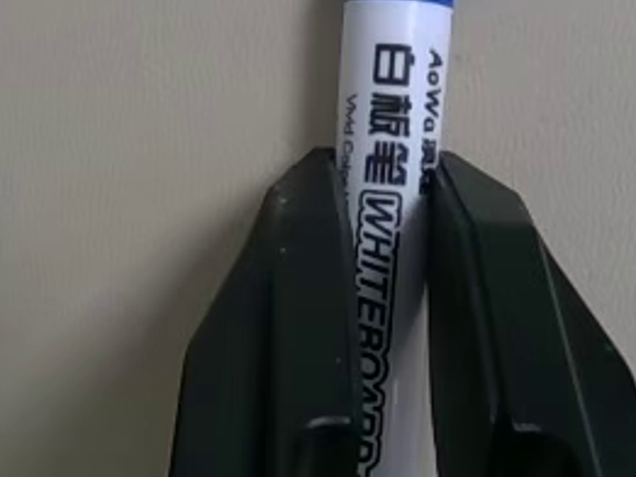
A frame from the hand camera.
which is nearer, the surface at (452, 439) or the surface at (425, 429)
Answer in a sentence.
From the camera's viewpoint, the closer of the surface at (452, 439) and the surface at (425, 429) is the surface at (452, 439).

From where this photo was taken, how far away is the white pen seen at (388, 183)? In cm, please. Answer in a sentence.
From where the picture was taken, the white pen seen at (388, 183) is about 11.2 centimetres away.

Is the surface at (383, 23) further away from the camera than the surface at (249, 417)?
Yes.

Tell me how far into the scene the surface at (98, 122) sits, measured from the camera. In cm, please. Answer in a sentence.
Along the camera's viewing axis, the surface at (98, 122) is 13.2 centimetres out.

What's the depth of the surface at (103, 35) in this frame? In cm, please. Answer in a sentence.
Along the camera's viewing axis, the surface at (103, 35) is 13.1 centimetres out.

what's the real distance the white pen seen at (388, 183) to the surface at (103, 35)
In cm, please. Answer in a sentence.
The direct distance between the white pen seen at (388, 183) and the surface at (103, 35) works out to 4.8 centimetres.

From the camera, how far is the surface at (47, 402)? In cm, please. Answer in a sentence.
In this image, the depth of the surface at (47, 402) is roughly 13.6 centimetres.

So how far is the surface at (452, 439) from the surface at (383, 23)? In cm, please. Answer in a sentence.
Taking depth into account, the surface at (452, 439) and the surface at (383, 23) are 4.7 centimetres apart.

